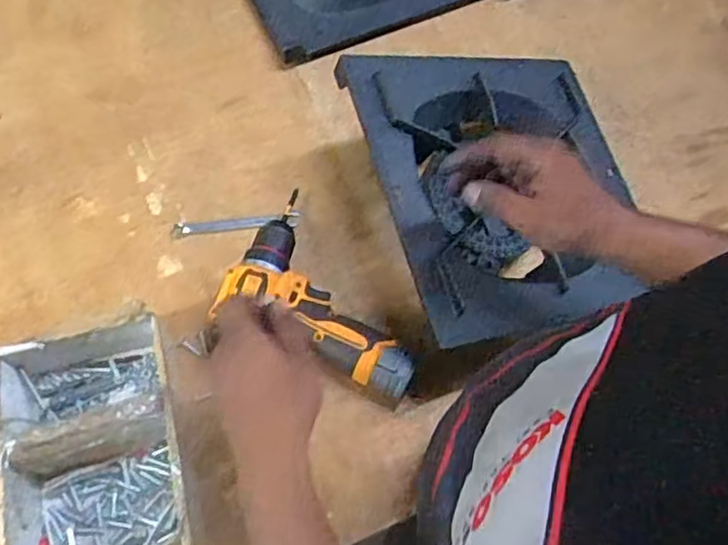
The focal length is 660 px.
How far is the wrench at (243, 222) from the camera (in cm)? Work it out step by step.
Edge pixels: (172, 231), (297, 218)
True size across the line of sight ≈ 14.0 cm
Size in the image = √((297 − 172)² + (231 − 218)²) = 126 px
Distance from the camera = focal length × true size ÷ size in the image = 660 × 14.0 ÷ 126 = 73.3 cm
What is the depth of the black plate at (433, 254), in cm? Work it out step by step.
Edge pixels: (436, 55), (542, 328)
True size across the line of sight ≈ 29.3 cm
Size in the image = √((542 − 436)² + (328 − 55)²) = 293 px
Distance from the camera = focal length × true size ÷ size in the image = 660 × 29.3 ÷ 293 = 66.0 cm
